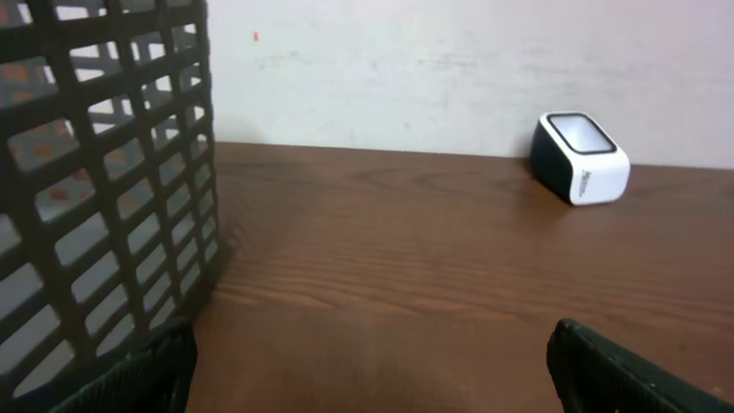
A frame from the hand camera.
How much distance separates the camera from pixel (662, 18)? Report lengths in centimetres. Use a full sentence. Seen from the camera, pixel (662, 18) lies at a depth of 49.8 cm.
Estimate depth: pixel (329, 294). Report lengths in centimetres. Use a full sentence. The distance between the camera and pixel (329, 294) comes out to 34.1 cm.
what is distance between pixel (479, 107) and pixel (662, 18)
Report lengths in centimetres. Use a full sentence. From pixel (479, 107) to pixel (662, 18) it is 25.7 cm.
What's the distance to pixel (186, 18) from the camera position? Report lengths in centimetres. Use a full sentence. Pixel (186, 18) has a depth from the camera of 21.3 cm.
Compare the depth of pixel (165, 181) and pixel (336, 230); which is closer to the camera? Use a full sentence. The nearer to the camera, of pixel (165, 181) and pixel (336, 230), is pixel (165, 181).
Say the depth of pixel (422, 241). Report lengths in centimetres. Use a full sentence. The distance between the lens and pixel (422, 241) is 41.2 cm.
